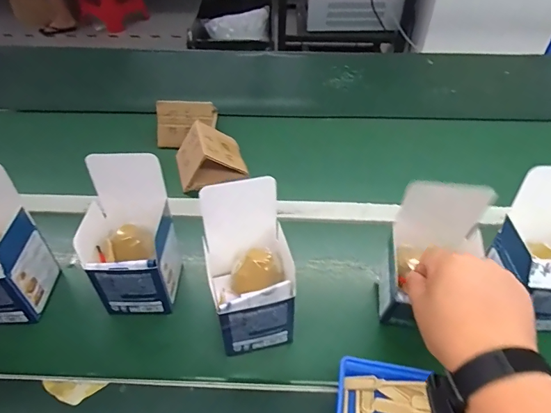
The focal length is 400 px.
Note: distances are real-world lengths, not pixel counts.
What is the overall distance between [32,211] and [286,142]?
464 mm

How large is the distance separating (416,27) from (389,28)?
138mm

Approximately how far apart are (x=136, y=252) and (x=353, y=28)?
205.9cm

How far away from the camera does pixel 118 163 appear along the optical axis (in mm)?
437

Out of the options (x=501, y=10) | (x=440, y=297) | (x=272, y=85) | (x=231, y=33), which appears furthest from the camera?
(x=231, y=33)

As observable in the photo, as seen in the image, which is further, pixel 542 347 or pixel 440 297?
pixel 542 347

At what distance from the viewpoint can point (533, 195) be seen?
17.17 inches

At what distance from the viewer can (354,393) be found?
414mm

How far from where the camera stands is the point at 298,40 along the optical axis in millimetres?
2404

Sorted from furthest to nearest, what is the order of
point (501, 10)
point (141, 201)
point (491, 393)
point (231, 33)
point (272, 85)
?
1. point (231, 33)
2. point (501, 10)
3. point (272, 85)
4. point (141, 201)
5. point (491, 393)

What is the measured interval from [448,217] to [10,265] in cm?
46.8

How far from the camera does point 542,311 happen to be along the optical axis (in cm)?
45.0

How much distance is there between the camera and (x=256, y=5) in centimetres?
267.1

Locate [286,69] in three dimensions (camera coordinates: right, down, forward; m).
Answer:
(0.031, -0.369, 1.071)

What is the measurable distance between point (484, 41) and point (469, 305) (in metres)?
2.26

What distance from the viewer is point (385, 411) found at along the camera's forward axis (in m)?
0.40

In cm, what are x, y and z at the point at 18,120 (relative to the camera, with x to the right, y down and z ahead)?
(-50.7, -16.9, 78.6)

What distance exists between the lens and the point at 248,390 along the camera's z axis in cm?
42.4

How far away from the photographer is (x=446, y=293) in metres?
0.32

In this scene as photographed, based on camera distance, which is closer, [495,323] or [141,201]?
[495,323]

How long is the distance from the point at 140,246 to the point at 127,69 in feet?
3.09

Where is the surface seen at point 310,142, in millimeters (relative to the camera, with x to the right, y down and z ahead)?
(71, -128, 804)

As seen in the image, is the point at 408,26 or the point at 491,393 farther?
the point at 408,26
